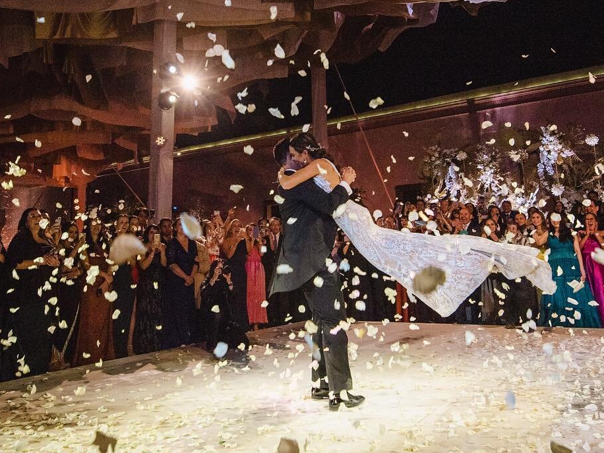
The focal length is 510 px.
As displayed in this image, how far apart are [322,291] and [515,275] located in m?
2.02

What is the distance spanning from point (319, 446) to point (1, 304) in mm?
4027

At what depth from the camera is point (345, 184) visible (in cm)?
404

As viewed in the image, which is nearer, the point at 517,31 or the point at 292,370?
the point at 292,370

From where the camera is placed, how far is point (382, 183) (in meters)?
18.3

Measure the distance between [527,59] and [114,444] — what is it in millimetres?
16536

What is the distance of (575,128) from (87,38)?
12999mm

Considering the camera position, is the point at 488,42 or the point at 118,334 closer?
the point at 118,334

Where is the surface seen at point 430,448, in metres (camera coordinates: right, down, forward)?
(0.75, 1.30, 2.91)

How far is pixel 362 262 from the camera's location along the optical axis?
9.50 meters

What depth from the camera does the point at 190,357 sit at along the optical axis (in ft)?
20.0

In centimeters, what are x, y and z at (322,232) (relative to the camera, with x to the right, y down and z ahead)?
(16, 5, 401)

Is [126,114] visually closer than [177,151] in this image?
Yes

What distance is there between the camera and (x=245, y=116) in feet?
77.0

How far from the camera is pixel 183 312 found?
7.27 metres

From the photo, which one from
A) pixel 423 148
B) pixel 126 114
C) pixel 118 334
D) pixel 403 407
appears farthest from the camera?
pixel 423 148

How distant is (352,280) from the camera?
9615 mm

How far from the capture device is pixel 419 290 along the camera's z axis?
15.6ft

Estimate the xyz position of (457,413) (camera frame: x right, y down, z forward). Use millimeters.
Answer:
(1117, 1340, 3577)

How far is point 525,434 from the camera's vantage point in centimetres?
308

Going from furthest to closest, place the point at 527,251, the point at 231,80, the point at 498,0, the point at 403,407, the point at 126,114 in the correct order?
the point at 126,114 → the point at 231,80 → the point at 498,0 → the point at 527,251 → the point at 403,407

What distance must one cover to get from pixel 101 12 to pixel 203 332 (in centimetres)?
609

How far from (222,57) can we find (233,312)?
7.06 meters
